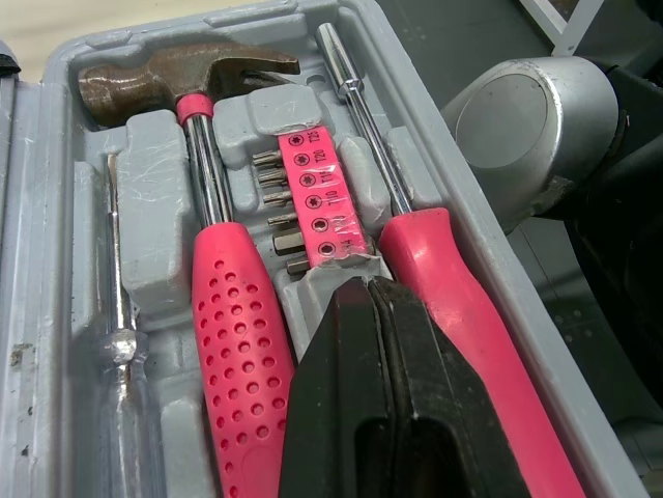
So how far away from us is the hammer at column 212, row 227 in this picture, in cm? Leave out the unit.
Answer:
10.4
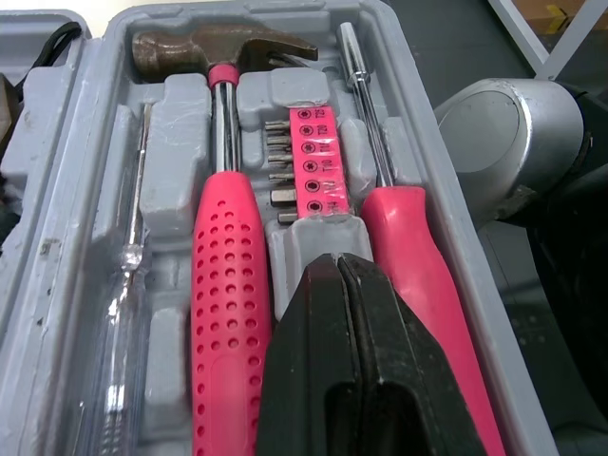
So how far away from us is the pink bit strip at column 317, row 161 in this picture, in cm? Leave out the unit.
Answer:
12.2
